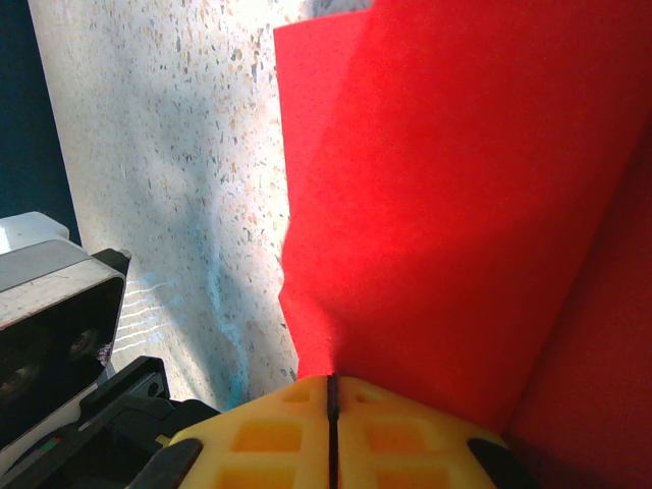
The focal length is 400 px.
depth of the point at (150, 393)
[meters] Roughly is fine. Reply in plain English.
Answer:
Along the camera's viewing axis, the point at (150, 393) is 0.16 meters out.
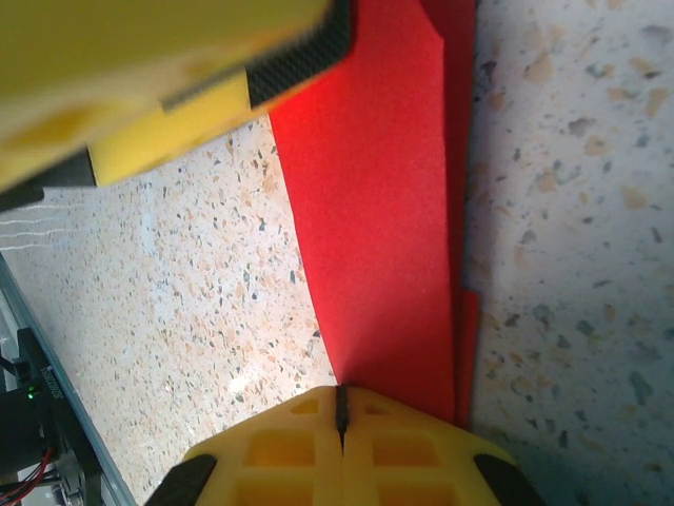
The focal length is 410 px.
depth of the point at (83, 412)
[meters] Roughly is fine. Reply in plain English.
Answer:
Along the camera's viewing axis, the point at (83, 412) is 0.29 meters out.
